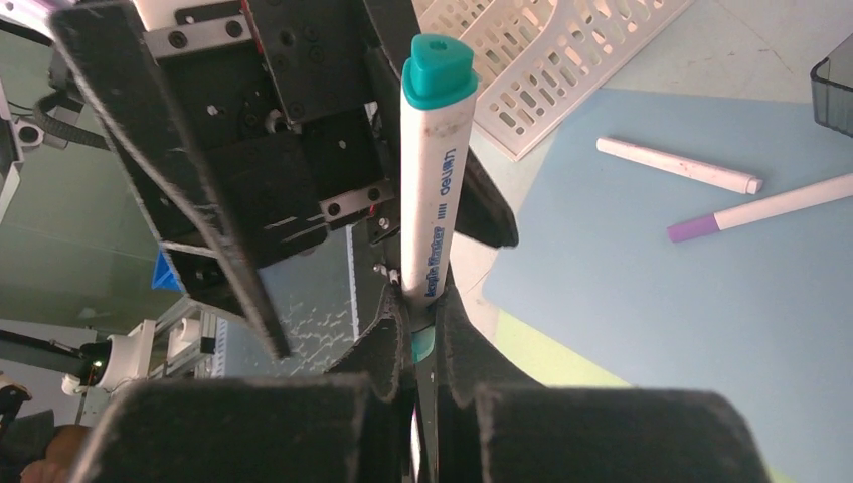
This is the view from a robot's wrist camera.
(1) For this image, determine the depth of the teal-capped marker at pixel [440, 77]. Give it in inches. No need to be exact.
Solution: 3 in
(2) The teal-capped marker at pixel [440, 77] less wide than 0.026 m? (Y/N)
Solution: Y
